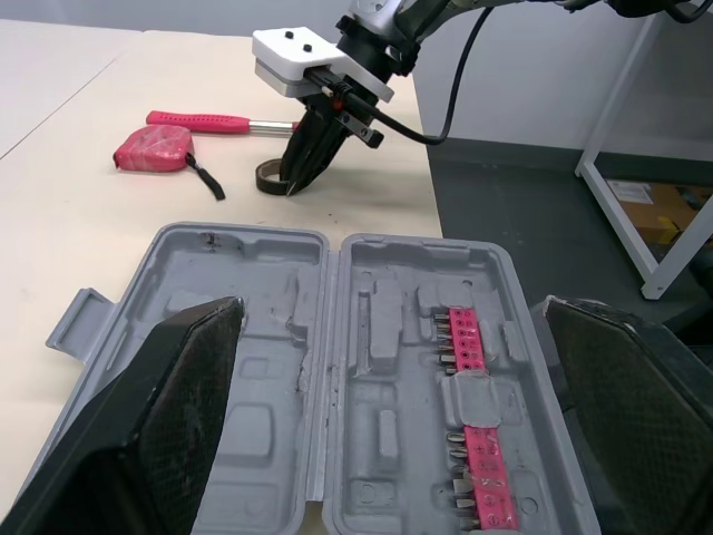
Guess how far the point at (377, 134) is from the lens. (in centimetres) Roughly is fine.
Approximately 32 centimetres.

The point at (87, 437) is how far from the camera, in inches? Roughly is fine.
Approximately 2 inches.

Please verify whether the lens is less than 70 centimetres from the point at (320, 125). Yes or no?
Yes.

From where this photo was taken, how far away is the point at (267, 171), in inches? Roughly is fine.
Approximately 15 inches.

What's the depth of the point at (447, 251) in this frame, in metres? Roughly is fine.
Approximately 0.31 metres.

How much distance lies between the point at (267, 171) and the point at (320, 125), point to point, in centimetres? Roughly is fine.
Approximately 9 centimetres.

